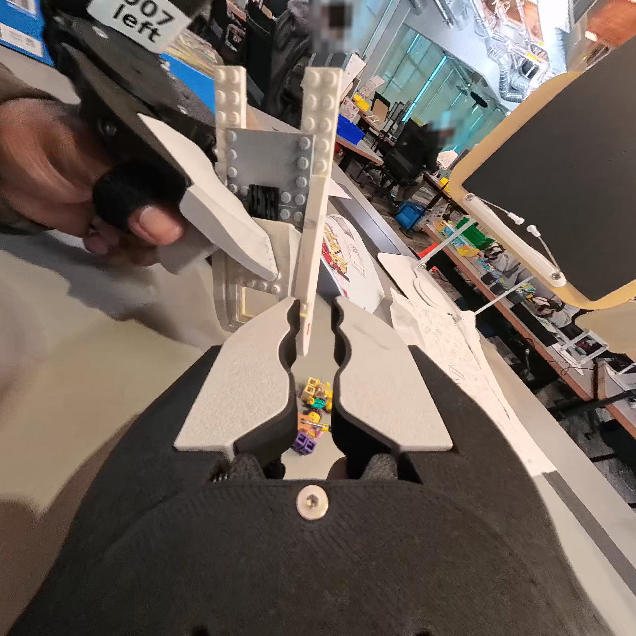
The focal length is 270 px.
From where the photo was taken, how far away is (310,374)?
250 millimetres

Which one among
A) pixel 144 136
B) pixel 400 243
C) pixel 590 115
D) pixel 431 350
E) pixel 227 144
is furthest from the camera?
pixel 400 243

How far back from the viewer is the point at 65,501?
0.12 meters

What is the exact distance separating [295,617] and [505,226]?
1.803 feet

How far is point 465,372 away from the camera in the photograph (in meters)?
0.40

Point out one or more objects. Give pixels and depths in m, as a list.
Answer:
- grey studded plate (266, 161): 0.132 m

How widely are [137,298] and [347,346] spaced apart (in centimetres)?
18.8

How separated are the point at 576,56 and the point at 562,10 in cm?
120.0

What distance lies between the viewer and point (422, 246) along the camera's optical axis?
13.108ft

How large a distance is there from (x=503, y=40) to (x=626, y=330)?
242.38 inches

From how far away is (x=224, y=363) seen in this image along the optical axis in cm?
8.7

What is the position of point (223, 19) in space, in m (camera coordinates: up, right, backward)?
(2.747, -0.871, -2.458)

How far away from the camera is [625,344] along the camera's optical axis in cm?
132.7

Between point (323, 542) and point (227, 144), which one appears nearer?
point (323, 542)

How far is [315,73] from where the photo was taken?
0.11 meters

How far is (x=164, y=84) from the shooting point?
147mm

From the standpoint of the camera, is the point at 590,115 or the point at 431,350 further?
the point at 590,115

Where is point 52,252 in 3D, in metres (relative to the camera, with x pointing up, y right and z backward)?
(0.048, -0.192, -0.193)
